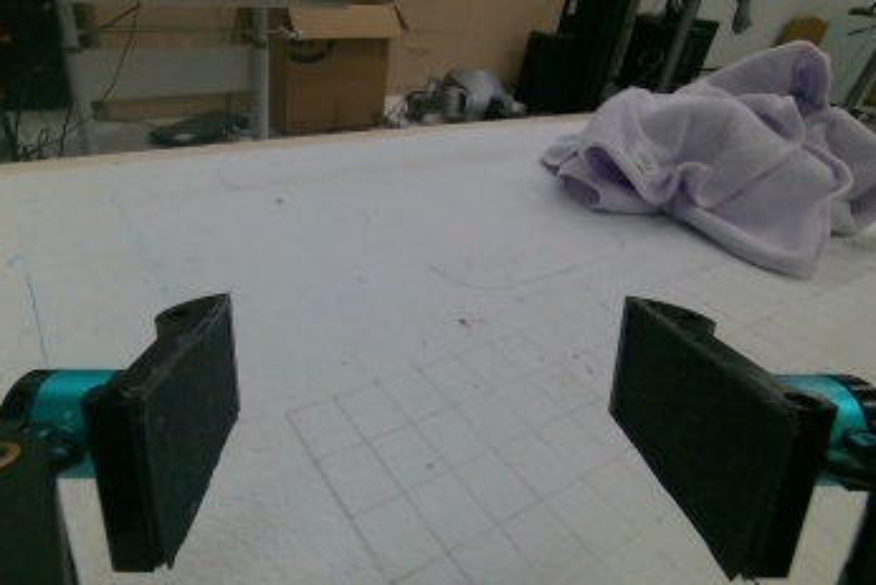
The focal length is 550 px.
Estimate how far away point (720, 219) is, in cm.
36.8
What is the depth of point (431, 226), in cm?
34.2
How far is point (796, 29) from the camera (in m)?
3.75
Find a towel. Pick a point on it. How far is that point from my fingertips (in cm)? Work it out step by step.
Where the fingertips would meet: pixel (419, 340), depth ≈ 11.4 cm
Towel: pixel (738, 158), depth ≈ 36.4 cm
Forward = object depth - fingertip depth = 36.4 - 11.4 = 25.0 cm
Right of the fingertips ≈ 23.4 cm
Down from the fingertips ≈ -10.5 cm
Distance = sqrt(forward^2 + right^2 + down^2) = sqrt(25.0^2 + 23.4^2 + (-10.5)^2) = 35.8 cm
